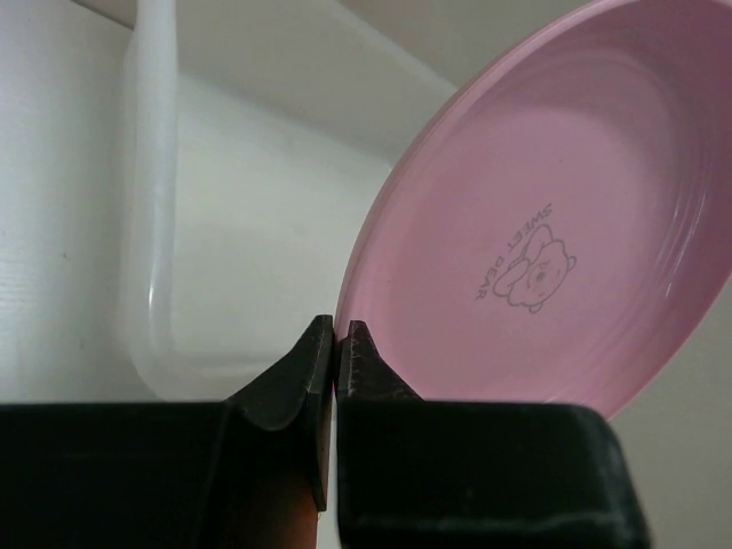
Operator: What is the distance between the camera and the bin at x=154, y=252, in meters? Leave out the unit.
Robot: 0.206
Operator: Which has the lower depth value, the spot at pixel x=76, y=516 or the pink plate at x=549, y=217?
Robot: spot at pixel x=76, y=516
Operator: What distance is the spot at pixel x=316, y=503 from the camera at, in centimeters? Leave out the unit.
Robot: 7.4
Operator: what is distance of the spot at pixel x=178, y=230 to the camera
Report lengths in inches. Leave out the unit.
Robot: 13.7
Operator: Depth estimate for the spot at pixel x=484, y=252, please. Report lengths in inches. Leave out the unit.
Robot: 6.5
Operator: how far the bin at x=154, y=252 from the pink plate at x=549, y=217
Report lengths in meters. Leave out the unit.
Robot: 0.170
